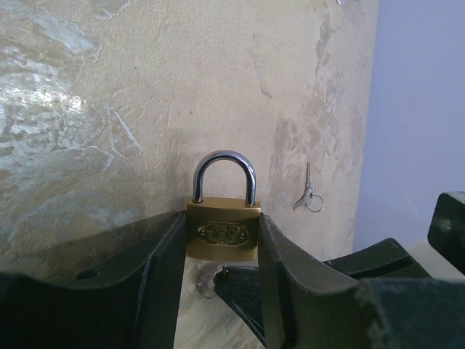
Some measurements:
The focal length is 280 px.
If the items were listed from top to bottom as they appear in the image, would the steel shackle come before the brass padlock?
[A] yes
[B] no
A
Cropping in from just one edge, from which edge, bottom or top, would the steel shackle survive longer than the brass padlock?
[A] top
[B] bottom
B
